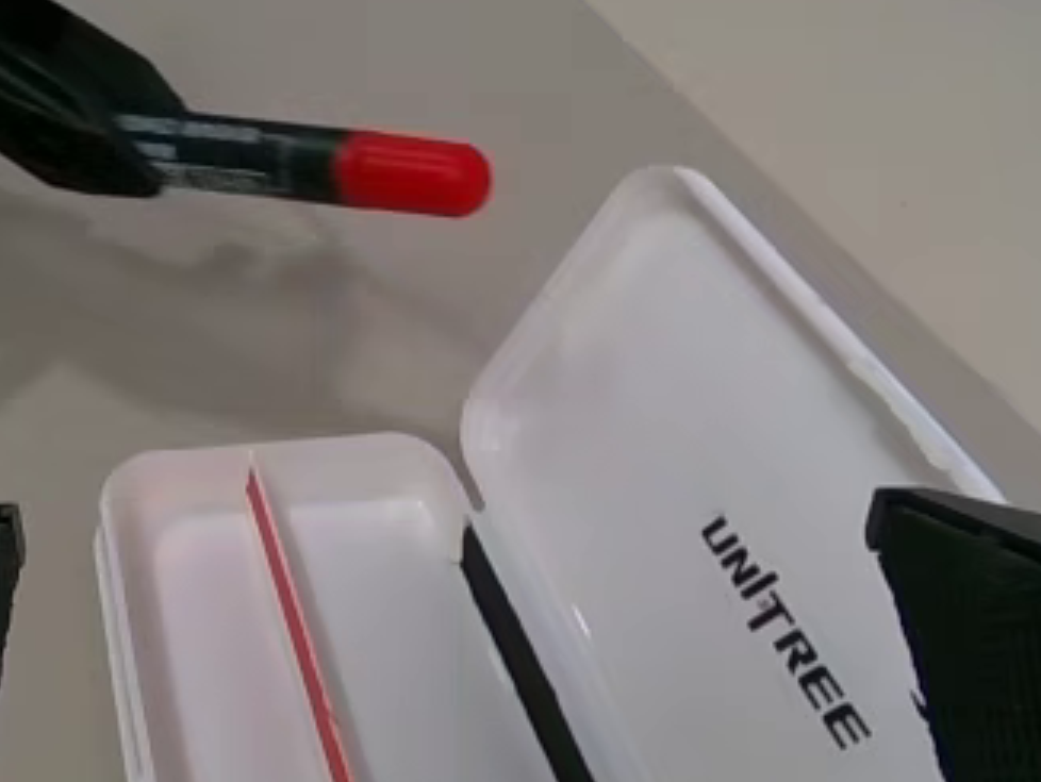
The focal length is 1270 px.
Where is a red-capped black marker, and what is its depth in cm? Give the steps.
Location: (372, 170)
Edges: (139, 148), (488, 182)
Size in the image = √((488 − 139)² + (182 − 148)²) = 351 px
Real size ≈ 8.0 cm
Depth = focal length × real size / size in the image = 1270 × 8.0 / 351 = 28.9 cm
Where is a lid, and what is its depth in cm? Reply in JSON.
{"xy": [681, 432], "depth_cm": 25.7}
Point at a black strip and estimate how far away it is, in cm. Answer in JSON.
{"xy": [541, 703], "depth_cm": 28.0}
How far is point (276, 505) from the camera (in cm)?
32.1
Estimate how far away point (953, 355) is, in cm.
43.3
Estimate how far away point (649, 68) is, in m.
0.592
